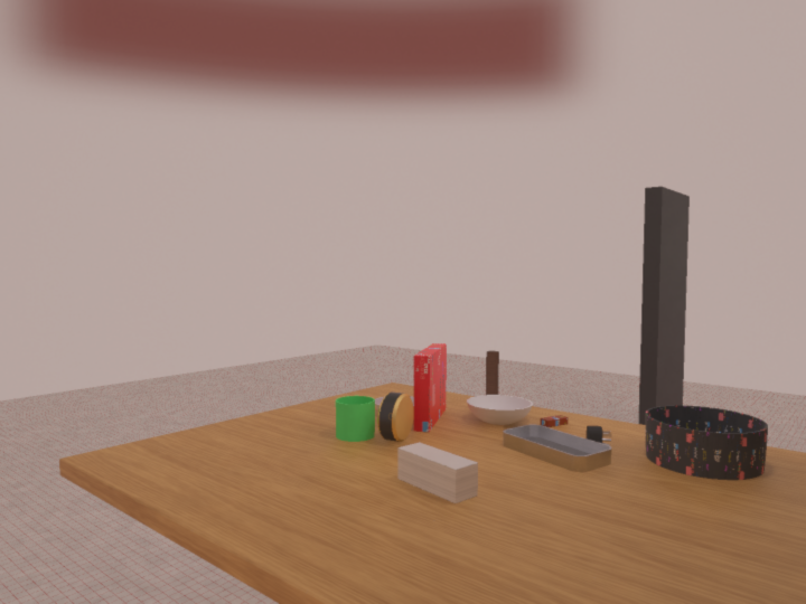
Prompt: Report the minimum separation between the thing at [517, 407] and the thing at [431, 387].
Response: 5.5 centimetres.

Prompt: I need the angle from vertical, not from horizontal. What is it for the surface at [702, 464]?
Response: 3 deg.

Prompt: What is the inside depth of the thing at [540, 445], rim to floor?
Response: 2.2 centimetres.

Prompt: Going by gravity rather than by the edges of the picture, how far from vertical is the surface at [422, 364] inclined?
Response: 0 deg.

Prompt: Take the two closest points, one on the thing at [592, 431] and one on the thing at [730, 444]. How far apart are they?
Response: 5.4 centimetres.

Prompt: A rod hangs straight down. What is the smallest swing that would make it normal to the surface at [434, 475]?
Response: 90 deg.

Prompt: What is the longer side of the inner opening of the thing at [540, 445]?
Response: 16.8 centimetres.

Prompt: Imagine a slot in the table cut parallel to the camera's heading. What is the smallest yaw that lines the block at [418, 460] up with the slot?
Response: 40 deg.

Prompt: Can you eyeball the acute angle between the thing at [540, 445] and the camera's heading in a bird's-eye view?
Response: 35 deg.

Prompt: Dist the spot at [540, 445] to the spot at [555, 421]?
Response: 21.2 centimetres.

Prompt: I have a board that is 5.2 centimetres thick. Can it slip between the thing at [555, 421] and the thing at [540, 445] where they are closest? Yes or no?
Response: Yes.

